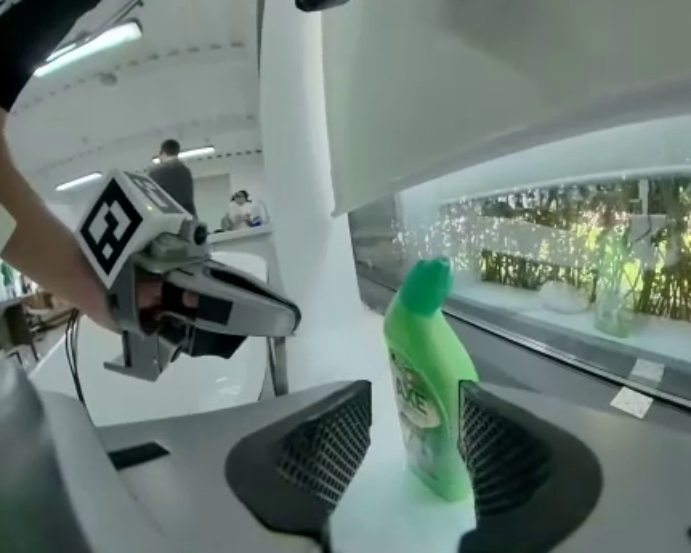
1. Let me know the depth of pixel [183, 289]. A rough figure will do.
about 15 centimetres
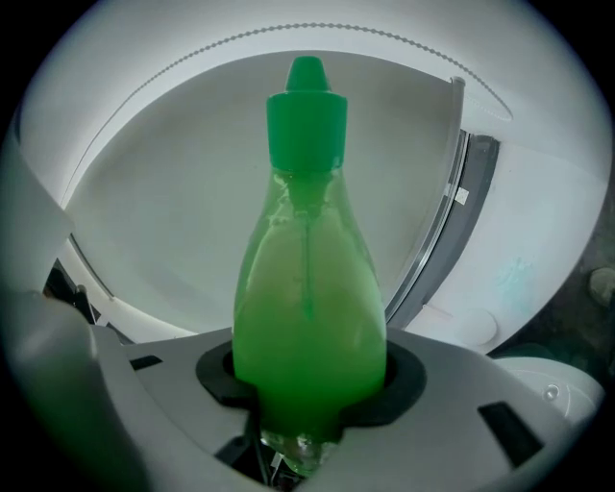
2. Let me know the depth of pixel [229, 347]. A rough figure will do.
about 6 centimetres
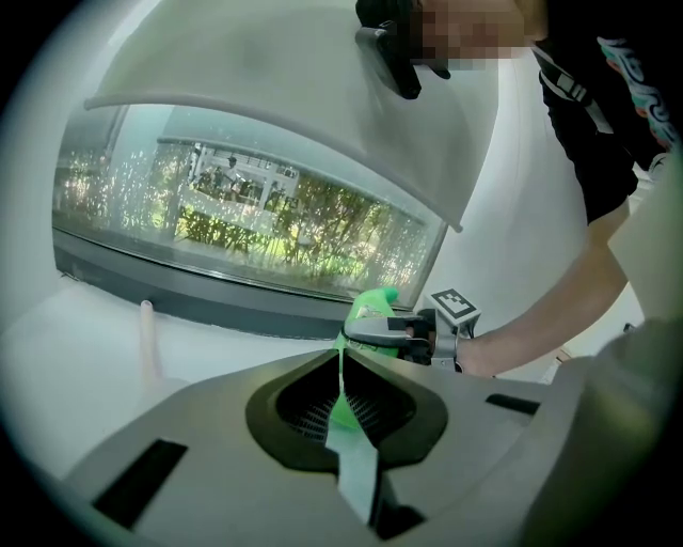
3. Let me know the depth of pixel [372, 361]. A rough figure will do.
about 8 centimetres
